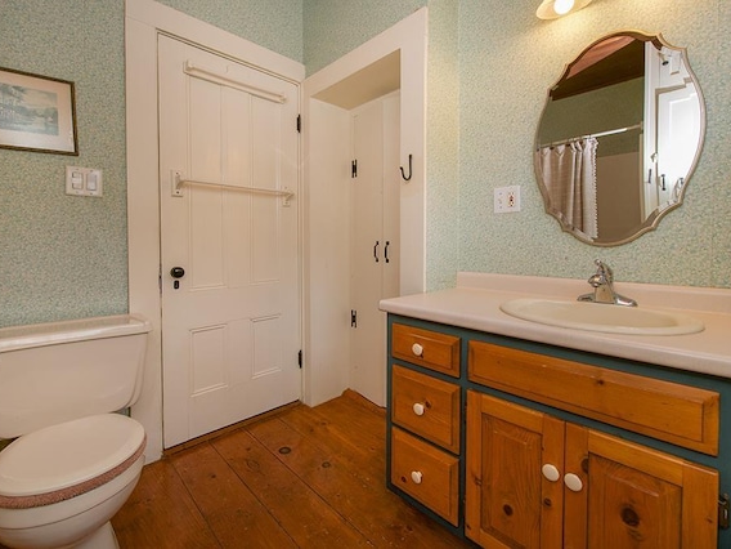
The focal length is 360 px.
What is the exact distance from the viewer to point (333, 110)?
2297mm

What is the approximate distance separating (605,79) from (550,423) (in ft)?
4.09

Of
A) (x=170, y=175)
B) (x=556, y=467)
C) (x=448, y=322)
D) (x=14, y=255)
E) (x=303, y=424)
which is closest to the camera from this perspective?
(x=556, y=467)

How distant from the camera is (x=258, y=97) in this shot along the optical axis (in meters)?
2.03

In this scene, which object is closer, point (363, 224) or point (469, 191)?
point (469, 191)

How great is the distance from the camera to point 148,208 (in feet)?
5.44

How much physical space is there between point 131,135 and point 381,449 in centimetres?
191

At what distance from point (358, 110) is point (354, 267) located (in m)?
1.02

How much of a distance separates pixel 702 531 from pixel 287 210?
82.5 inches

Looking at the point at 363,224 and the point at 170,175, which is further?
the point at 363,224

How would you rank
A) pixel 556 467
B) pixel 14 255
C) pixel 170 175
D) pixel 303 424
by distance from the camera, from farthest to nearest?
pixel 303 424, pixel 170 175, pixel 14 255, pixel 556 467

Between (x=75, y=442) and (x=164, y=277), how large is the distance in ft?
2.62

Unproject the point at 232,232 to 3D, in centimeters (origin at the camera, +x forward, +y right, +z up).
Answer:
(196, -74, 23)

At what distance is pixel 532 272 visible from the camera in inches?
60.8

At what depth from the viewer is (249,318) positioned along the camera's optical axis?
2068mm

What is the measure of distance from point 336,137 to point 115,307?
158 cm

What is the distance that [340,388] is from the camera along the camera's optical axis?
8.00 ft

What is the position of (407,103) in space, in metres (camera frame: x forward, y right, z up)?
(1.66, 0.19, 0.79)

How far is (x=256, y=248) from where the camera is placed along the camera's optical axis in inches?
81.8

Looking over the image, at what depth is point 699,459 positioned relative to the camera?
75cm

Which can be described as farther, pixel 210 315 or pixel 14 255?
pixel 210 315

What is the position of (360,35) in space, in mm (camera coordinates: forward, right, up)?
(1891, -25, 1262)

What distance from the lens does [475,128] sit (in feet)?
5.61
